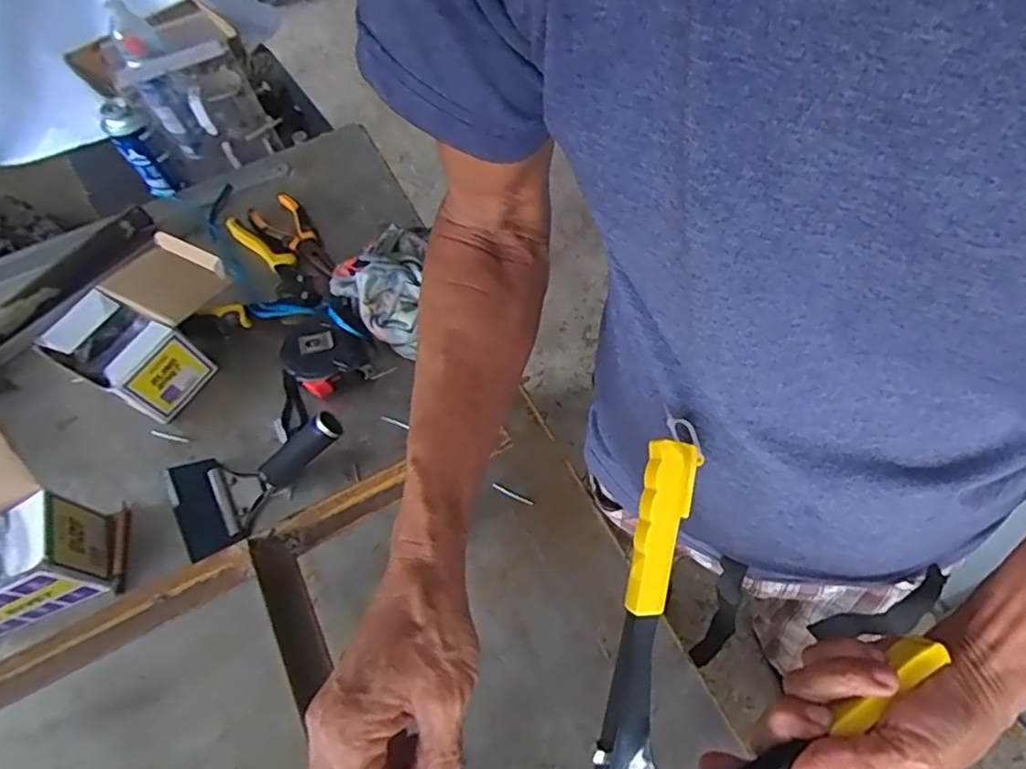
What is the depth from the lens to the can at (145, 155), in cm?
93.3
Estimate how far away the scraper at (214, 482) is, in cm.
59.5
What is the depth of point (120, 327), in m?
0.609
